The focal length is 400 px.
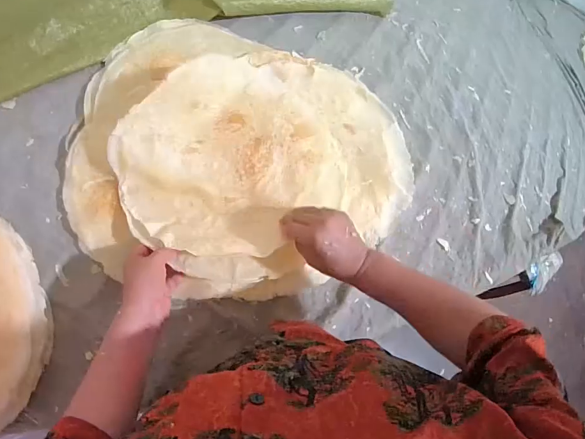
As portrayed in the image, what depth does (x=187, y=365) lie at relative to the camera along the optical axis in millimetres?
520

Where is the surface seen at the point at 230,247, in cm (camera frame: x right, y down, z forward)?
(-8.3, 3.7, 52.4)

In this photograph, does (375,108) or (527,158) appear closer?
(375,108)

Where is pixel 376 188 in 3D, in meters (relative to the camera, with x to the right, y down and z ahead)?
(0.144, -0.053, 0.662)

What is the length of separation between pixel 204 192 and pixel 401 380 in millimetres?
392

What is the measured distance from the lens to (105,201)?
0.543 m

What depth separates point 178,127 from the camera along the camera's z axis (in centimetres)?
58.0

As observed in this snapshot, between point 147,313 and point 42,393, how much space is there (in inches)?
8.86

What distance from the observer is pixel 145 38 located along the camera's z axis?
25.47 inches

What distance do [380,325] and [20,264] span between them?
0.559 meters

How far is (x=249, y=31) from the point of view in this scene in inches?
29.58

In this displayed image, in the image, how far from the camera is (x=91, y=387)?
1.125 feet

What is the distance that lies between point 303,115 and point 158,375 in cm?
47.7

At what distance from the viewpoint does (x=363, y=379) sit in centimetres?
30.1

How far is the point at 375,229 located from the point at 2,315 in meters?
0.563

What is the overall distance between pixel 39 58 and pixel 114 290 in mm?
454

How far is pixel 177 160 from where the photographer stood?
57.5 cm

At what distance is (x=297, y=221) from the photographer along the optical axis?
0.521 m

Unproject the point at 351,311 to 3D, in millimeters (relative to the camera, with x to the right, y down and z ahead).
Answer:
(96, 143, 606)
